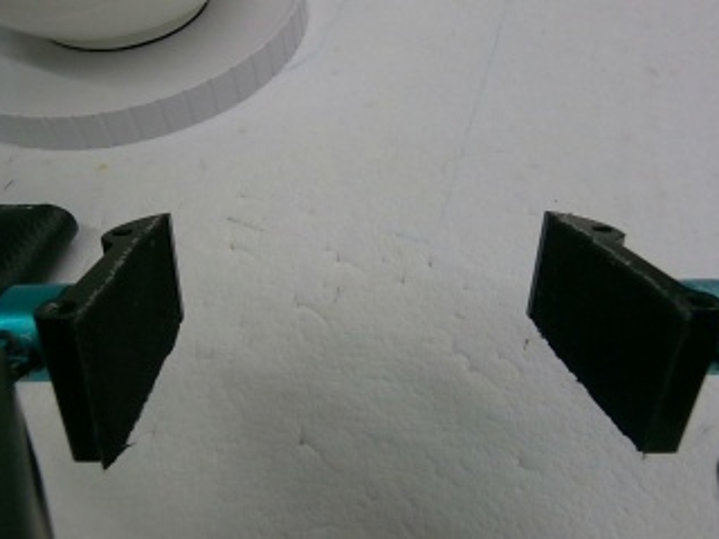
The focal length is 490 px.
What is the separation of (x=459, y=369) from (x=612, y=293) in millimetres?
52

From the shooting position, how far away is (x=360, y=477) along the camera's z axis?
4.60 inches

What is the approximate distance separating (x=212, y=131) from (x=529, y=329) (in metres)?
0.130

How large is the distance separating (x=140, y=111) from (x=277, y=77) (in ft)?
0.193

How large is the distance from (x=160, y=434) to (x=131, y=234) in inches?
2.20

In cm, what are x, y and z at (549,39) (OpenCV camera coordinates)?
(8.2, -10.0, 21.9)

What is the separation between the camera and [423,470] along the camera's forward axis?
119 millimetres

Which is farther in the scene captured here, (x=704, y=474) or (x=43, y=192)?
(x=43, y=192)

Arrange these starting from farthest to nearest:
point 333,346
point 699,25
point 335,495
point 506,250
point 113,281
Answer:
point 699,25 → point 506,250 → point 333,346 → point 335,495 → point 113,281

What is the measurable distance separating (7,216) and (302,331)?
0.095m

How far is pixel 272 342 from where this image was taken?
0.135m

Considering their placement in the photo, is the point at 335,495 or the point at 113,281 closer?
the point at 113,281

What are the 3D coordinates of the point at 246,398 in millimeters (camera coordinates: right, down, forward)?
(-30, 34, 126)

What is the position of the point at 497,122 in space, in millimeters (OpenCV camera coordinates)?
(51, -55, 188)

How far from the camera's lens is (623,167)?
0.177 meters

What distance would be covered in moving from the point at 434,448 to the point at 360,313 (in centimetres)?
4.1

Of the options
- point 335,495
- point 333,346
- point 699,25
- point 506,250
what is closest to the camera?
point 335,495

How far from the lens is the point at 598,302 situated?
9.3 centimetres

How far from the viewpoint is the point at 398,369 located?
0.132 m

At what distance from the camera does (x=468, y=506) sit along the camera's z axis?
0.376ft

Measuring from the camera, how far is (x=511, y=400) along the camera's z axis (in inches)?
5.08

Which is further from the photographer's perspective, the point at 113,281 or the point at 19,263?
the point at 19,263

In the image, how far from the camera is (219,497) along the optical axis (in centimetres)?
11.2
